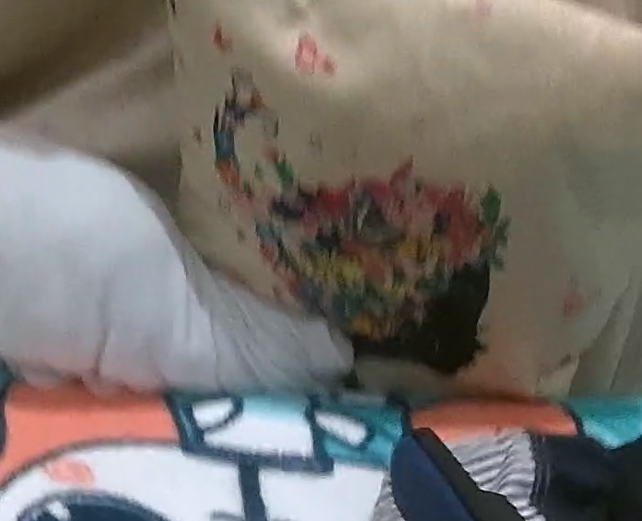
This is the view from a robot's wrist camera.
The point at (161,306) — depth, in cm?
Approximately 35.9 cm.
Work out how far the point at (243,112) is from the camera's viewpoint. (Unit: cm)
Approximately 32.8 cm.
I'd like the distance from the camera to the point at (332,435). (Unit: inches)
Approximately 14.4 in.
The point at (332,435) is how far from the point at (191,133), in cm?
Approximately 22.2 cm.
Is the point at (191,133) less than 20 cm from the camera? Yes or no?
No.
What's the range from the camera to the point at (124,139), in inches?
Approximately 16.5 in.
